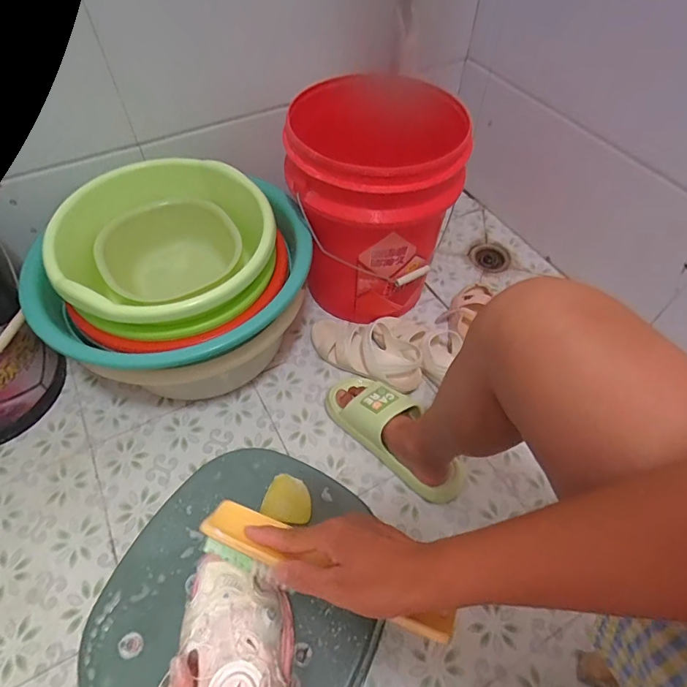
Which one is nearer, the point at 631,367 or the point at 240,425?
the point at 631,367

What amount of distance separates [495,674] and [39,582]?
0.671m

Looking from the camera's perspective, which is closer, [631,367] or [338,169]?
[631,367]

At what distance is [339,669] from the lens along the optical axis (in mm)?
381

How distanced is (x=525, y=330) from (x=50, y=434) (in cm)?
84.8

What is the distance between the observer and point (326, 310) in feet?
3.351

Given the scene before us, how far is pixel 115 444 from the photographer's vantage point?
2.641 feet

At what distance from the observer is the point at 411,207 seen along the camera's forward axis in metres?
0.714

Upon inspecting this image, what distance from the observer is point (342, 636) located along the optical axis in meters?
0.397

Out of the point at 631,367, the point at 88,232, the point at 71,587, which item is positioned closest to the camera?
the point at 631,367

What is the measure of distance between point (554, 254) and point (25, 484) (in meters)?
1.443

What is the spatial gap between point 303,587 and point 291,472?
6.35 inches

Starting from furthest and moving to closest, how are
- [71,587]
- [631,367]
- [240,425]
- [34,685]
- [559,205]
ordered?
[559,205] > [240,425] > [71,587] > [34,685] > [631,367]

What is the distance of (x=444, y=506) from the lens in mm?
742

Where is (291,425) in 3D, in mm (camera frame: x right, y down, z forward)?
(-97, 152, 828)

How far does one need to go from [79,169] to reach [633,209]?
121.6 centimetres

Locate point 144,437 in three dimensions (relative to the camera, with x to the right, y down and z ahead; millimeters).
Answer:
(-365, 172, 820)

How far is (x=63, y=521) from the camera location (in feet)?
2.372

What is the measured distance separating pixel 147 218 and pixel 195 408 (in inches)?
14.49

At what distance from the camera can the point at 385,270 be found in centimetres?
84.4

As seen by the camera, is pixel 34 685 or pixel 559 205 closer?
pixel 34 685

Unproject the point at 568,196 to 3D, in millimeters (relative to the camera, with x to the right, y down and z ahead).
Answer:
(570, -372, 1134)

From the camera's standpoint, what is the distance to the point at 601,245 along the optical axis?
1.258 meters
